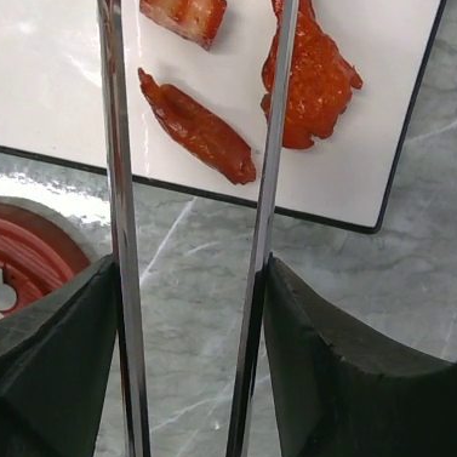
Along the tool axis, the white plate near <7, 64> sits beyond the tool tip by 0.098 metres.
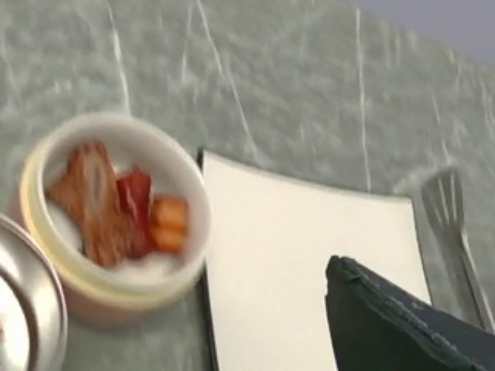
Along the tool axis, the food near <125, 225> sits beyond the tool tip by 0.116 metres.
